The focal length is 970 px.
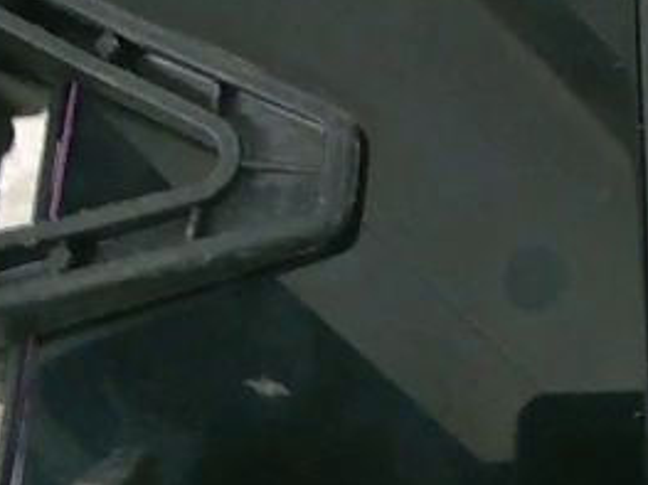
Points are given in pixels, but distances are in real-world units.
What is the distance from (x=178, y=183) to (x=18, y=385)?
0.029 m

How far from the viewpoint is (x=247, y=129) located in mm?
108

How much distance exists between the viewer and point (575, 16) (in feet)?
0.350

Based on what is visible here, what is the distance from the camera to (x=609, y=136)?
0.102 metres

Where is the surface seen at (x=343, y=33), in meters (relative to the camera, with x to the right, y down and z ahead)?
(0.002, -0.025, 0.113)

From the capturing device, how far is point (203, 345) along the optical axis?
0.109 m

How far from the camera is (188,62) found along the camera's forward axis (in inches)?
4.29

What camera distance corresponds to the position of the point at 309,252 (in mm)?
106

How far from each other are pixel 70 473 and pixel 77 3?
52 mm

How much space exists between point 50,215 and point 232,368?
0.094ft

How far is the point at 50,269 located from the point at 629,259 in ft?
0.200

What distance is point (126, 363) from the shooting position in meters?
0.110

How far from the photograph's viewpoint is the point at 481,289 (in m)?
0.102

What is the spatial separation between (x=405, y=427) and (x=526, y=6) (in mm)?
49

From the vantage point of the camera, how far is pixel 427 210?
0.348 feet

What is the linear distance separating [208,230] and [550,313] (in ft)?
0.122

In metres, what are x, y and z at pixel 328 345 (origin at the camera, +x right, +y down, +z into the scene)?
(0.001, 0.011, 0.105)

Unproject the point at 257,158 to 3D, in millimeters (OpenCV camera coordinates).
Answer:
(-7, -9, 107)
